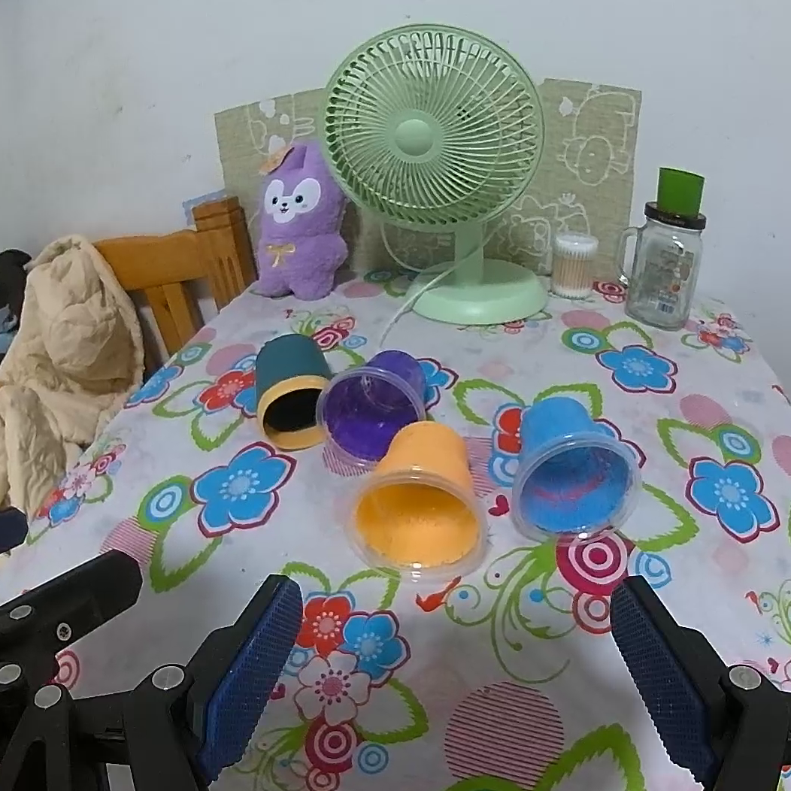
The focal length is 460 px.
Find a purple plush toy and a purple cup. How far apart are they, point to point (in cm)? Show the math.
Purple plush toy: at (301, 247), depth ≈ 53.2 cm
Purple cup: at (373, 401), depth ≈ 37.2 cm
Gap in the image plane ≈ 26.1 cm
Depth gap = 53.2 - 37.2 = 16.0 cm
Distance = √(gap in the image plane² + depth gap²) = √(26.1² + 16.0²) = 30.6 cm
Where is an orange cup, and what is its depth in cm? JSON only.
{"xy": [414, 519], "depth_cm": 29.4}
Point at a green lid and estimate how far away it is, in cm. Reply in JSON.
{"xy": [682, 186], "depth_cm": 39.0}
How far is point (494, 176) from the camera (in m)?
0.368
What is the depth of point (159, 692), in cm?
6.5
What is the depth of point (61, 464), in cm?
45.7
